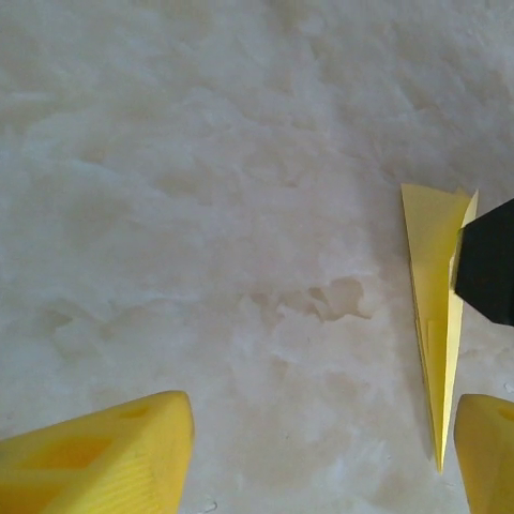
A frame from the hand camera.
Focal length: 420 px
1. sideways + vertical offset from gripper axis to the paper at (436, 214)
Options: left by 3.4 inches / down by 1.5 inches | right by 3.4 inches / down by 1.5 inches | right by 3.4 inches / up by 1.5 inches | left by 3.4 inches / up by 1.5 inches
right by 3.4 inches / down by 1.5 inches
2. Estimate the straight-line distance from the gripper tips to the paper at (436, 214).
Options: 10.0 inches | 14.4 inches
10.0 inches
